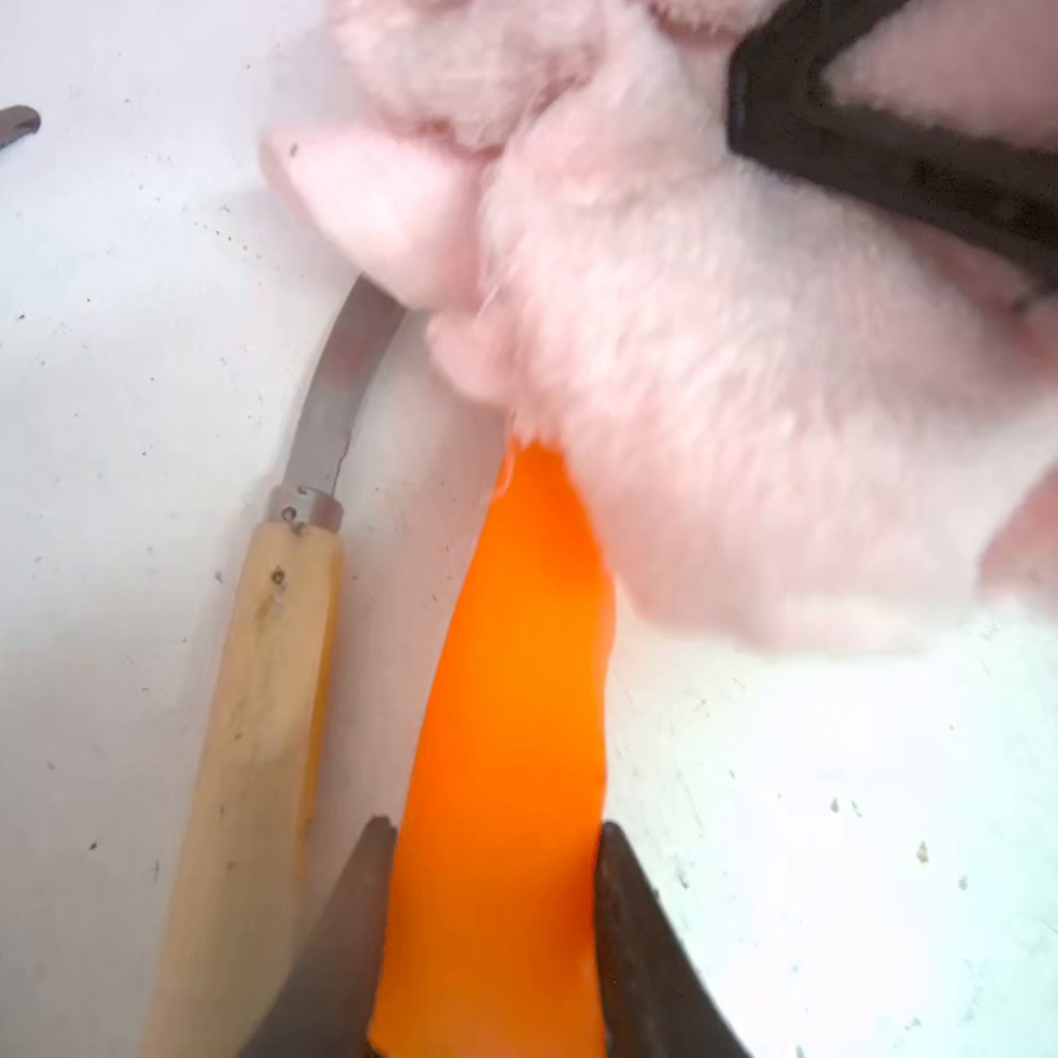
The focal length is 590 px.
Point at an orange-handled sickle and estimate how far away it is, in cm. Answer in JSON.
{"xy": [491, 986], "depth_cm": 7.1}
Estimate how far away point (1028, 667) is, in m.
0.142
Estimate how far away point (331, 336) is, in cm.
15.8
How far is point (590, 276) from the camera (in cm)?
9.1
